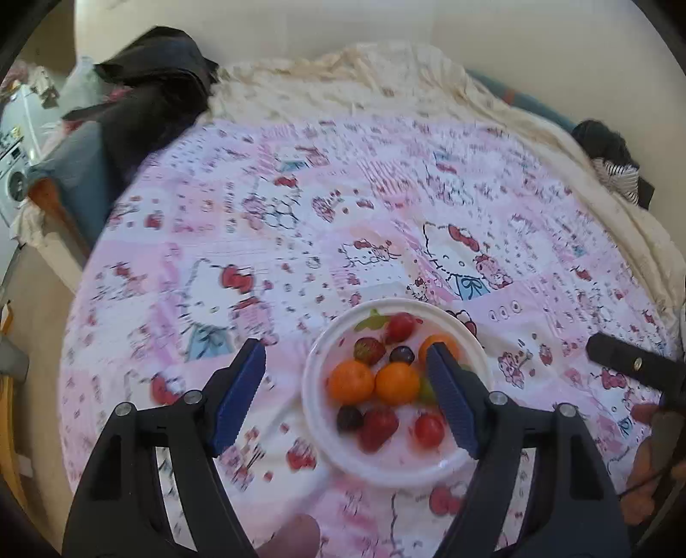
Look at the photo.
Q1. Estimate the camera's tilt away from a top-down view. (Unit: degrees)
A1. 37

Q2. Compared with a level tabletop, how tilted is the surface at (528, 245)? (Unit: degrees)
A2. 0

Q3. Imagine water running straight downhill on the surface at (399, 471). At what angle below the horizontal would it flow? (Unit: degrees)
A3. 48

